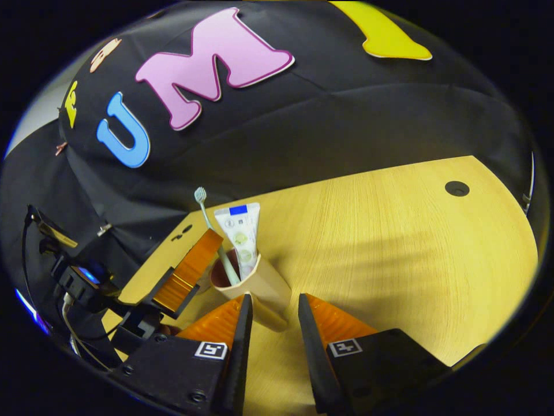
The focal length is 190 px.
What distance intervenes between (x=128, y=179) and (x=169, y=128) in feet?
1.468

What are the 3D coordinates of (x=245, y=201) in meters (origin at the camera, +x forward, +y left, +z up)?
(0.602, 0.102, 0.025)

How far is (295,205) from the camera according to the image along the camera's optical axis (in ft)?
1.447

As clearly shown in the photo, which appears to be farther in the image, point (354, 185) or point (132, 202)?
point (132, 202)

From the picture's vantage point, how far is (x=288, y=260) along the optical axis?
30.0 cm

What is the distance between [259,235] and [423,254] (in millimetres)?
325

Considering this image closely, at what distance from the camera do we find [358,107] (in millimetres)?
300

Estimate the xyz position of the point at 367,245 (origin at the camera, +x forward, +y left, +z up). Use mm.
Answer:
(243, -133, -60)

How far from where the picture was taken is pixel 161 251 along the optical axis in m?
0.660

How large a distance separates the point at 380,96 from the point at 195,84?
0.401 metres

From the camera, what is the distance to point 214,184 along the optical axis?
0.584 metres

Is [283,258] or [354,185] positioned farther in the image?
[354,185]

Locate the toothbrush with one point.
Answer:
(230, 270)

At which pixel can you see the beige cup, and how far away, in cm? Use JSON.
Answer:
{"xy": [261, 289], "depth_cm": 18.7}

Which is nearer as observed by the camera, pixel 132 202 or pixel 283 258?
pixel 283 258

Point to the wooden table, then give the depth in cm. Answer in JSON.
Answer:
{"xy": [391, 242], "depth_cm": 22.2}

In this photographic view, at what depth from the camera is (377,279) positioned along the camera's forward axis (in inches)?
7.41

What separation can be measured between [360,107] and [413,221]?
26.5 cm

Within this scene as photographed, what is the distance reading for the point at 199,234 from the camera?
0.591 meters

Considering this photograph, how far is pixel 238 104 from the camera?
1.143 ft

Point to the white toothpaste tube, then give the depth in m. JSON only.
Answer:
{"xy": [240, 234], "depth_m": 0.199}
